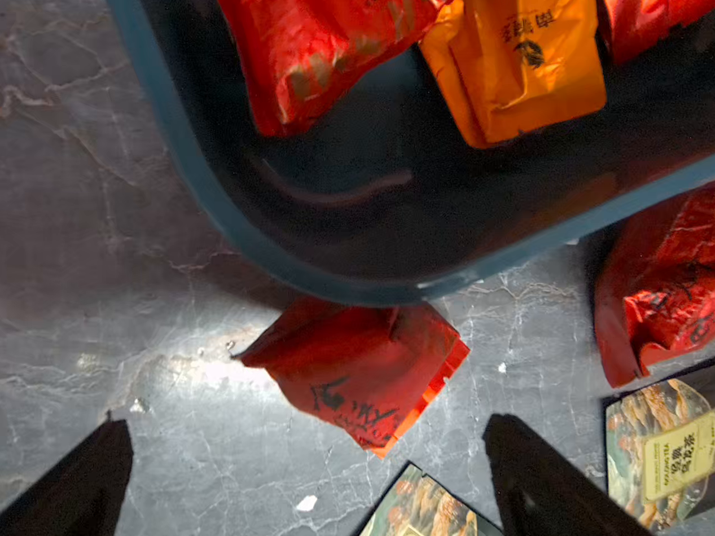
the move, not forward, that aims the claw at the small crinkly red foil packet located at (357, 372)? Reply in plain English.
Just 1.3 centimetres to the right and 0.7 centimetres up.
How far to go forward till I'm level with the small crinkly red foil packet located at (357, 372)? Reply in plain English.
The small crinkly red foil packet located at (357, 372) is 1.3 centimetres ahead.
